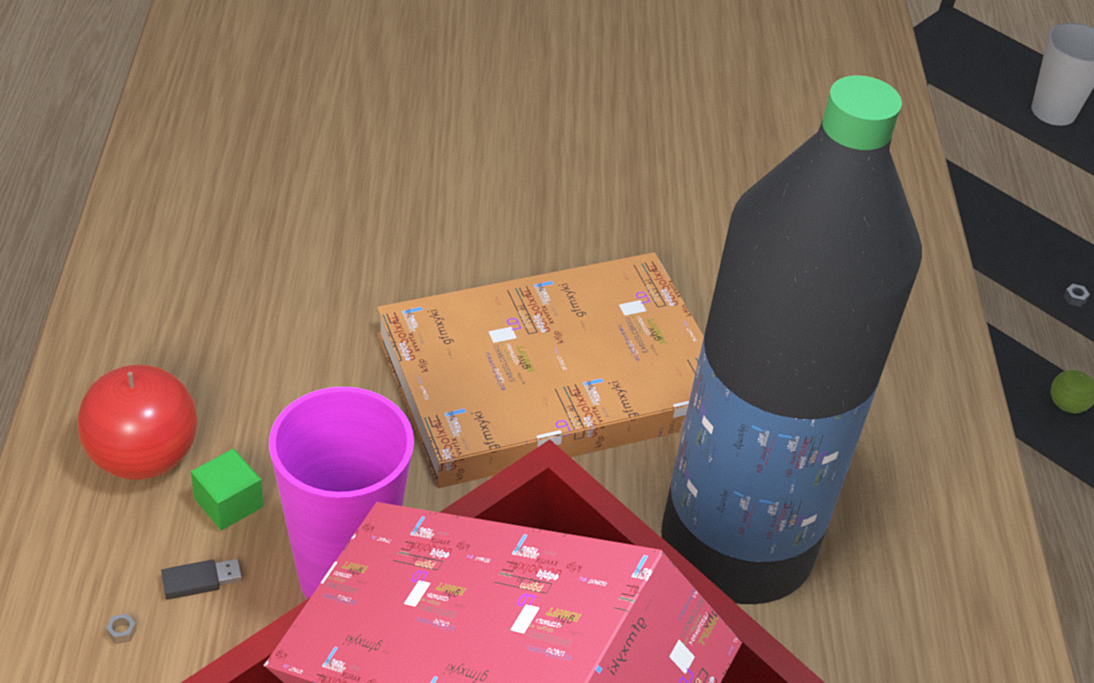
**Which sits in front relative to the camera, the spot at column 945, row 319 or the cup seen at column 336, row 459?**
The cup seen at column 336, row 459

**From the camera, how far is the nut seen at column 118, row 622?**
80.1 centimeters

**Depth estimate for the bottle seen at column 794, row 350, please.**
70.1 centimeters

